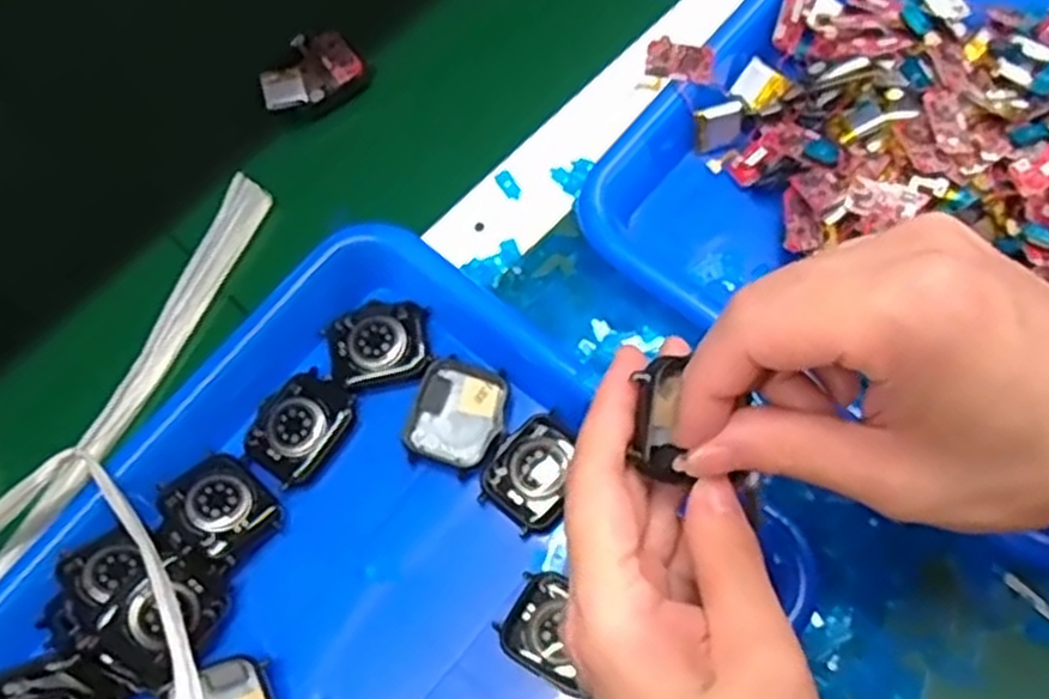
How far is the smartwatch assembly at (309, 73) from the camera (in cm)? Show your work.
Edges: (259, 74), (370, 74)
Actual size: about 5.5 cm
Size in pixels = 370 - 259 = 111 px
Focal length: about 890 px
Distance = focal length * actual size / size in pixels = 890 * 5.5 / 111 = 44.1 cm
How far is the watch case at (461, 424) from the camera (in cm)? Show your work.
Edges: (476, 367), (441, 465)
Actual size: about 4.4 cm
Size in pixels = sqrt((476 - 441)^2 + (465 - 367)^2) = 104 px
Distance = focal length * actual size / size in pixels = 890 * 4.4 / 104 = 37.7 cm
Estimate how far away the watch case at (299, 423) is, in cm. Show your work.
Edges: (335, 381), (265, 470)
Actual size: about 4.8 cm
Size in pixels = sqrt((335 - 265)^2 + (470 - 381)^2) = 113 px
Distance = focal length * actual size / size in pixels = 890 * 4.8 / 113 = 37.8 cm
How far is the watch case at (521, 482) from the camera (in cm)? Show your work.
Edges: (536, 416), (536, 534)
Actual size: about 4.8 cm
Size in pixels = 534 - 416 = 118 px
Distance = focal length * actual size / size in pixels = 890 * 4.8 / 118 = 36.2 cm
